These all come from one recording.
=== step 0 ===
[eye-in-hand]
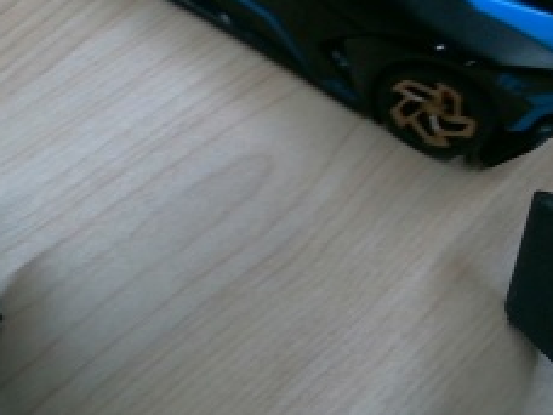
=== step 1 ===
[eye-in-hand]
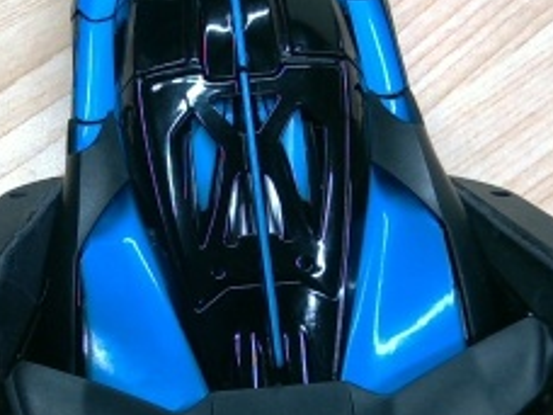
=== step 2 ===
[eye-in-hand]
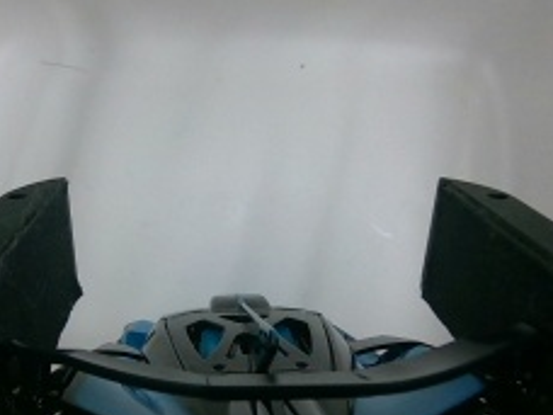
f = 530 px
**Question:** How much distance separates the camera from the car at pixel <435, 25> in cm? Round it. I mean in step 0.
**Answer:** 9 cm

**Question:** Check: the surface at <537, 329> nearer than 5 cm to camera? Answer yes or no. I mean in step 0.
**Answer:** no

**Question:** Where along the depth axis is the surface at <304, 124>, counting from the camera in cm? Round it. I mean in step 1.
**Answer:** 9 cm

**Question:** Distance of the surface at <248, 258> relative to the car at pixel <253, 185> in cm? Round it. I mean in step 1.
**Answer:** 1 cm

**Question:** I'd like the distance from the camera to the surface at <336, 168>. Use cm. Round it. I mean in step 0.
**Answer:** 12 cm

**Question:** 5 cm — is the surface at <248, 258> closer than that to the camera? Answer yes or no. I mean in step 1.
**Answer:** no

